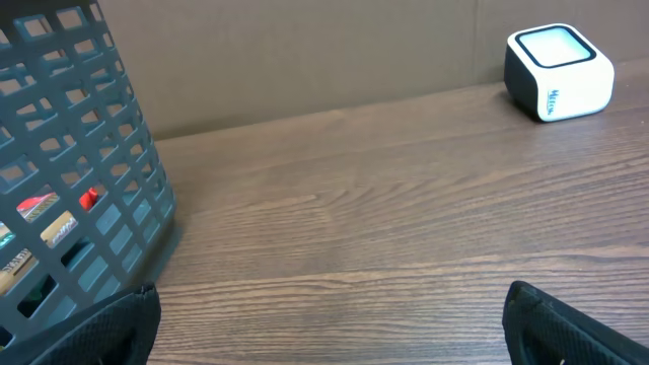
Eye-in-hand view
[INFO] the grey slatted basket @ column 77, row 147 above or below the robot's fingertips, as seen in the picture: above
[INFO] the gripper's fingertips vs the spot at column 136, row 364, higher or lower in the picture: higher
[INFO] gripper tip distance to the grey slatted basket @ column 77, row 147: 242 millimeters
